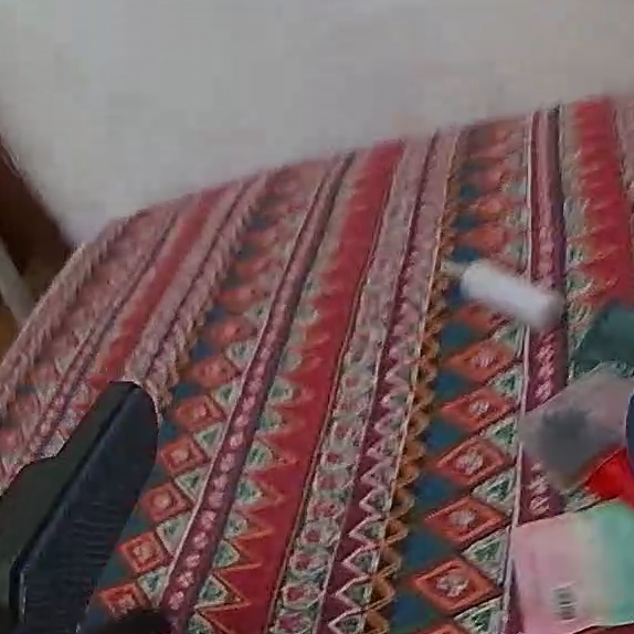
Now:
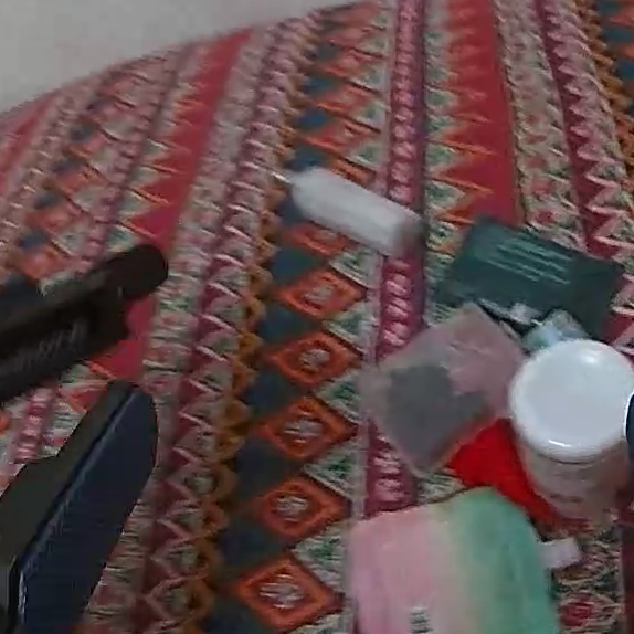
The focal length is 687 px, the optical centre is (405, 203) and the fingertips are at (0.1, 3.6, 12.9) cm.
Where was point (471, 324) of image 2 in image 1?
[603, 380]
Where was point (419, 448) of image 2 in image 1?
[563, 473]
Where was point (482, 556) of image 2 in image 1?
[612, 549]
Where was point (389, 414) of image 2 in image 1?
[539, 448]
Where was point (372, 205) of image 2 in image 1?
[523, 291]
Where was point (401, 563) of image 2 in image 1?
[549, 557]
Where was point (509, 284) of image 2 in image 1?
[632, 350]
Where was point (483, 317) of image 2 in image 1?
[613, 376]
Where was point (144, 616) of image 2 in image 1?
[333, 608]
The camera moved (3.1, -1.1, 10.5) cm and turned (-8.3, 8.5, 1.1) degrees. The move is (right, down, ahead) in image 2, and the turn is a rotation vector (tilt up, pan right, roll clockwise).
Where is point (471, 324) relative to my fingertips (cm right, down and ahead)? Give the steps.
In image 1: (603, 380)
Lens distortion: too large to triangulate
Depth ≈ 32.0 cm
Right of the camera = (x - centre x) × depth / focal length = (471 - 405) × 32.0 / 687 = 3.1 cm
Down from the camera = (y - centre y) × depth / focal length = (324 - 203) × 32.0 / 687 = 5.6 cm
Offset = (right, down, depth) - fingertips = (3.1, 5.6, 32.0) - (0.1, 3.6, 12.9) = (3.0, 2.0, 19.1) cm
Is that point where the fingertips would close? no
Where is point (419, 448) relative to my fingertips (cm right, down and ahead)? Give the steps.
In image 1: (563, 473)
Lens distortion: too large to triangulate
Depth ≈ 29.2 cm
Right of the camera ≈ 0.6 cm
Down from the camera ≈ 10.9 cm
Offset = (right, down, depth) - fingertips = (0.6, 10.9, 29.2) - (0.1, 3.6, 12.9) = (0.5, 7.3, 16.3) cm
Is that point where the fingertips would close? no
